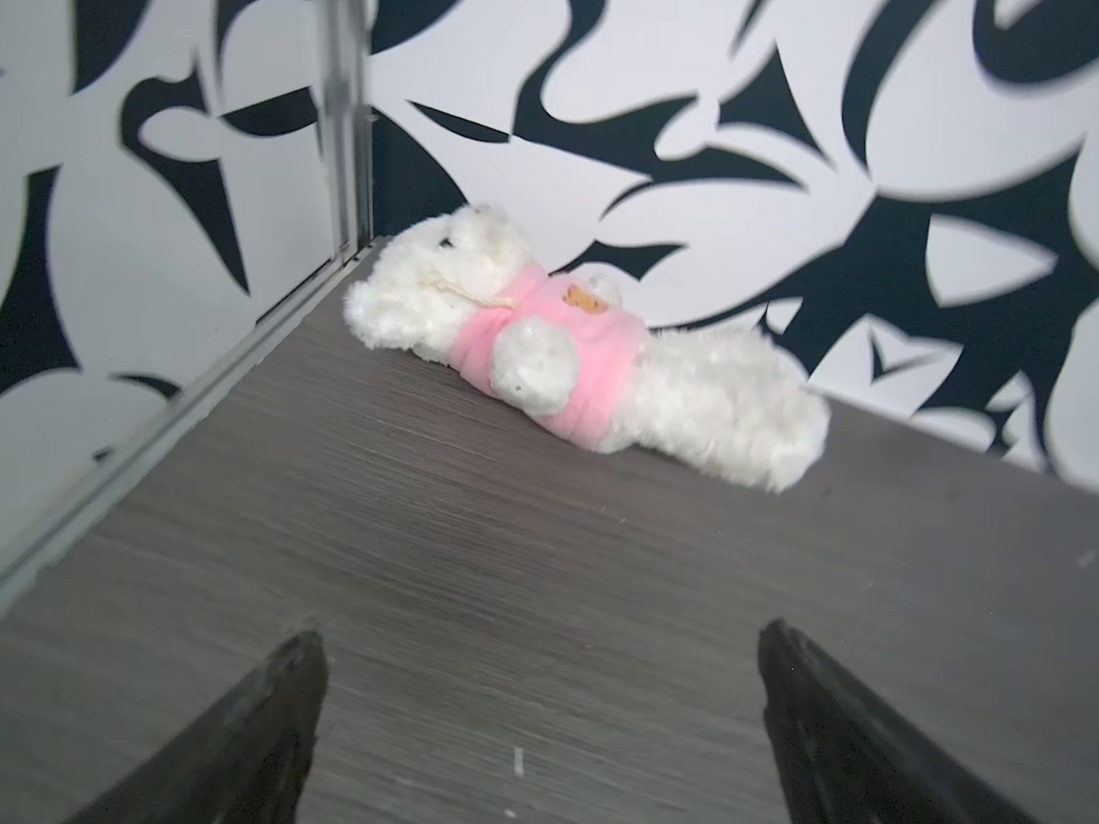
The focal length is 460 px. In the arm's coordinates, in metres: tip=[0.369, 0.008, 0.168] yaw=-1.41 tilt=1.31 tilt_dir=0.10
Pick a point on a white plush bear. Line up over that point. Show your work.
White plush bear: at (697, 396)
Going straight down, the gripper lands at: (458, 803)
Error right in the picture ≈ 0.107 m
Error up in the picture ≈ 0.161 m
Picture right, in the arm's axes = (cos(yaw), sin(yaw)) = (cos(-1.41), sin(-1.41)) = (0.160, -0.987)
Picture up, in the arm's axes = (-sin(yaw), cos(yaw)) = (0.987, 0.160)
Move = error right · picture right + error up · picture up = 0.107 · (0.160, -0.987) + 0.161 · (0.987, 0.160) = (0.176, -0.080) m
New position = tip + move = (0.369, 0.008) + (0.176, -0.080) = (0.545, -0.072) m
Length of the move = √(0.176² + (-0.080)²) = 0.193 m
Lined up before the move (within 0.02 m)? 0.193 ≥ 0.02, so no
